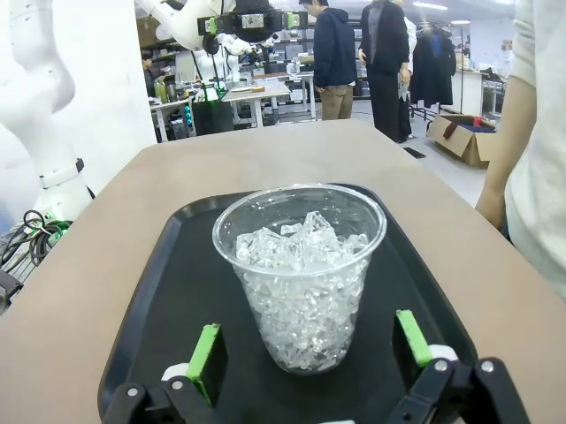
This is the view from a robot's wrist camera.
distant one of the point at (482, 284), the point at (162, 157): The point at (162, 157).
camera-to-point at (418, 34) distance: 352.1cm.
proximity winner the point at (452, 394) vs the point at (179, 269): The point at (452, 394).
viewer distance to the point at (95, 260): 34.8cm.
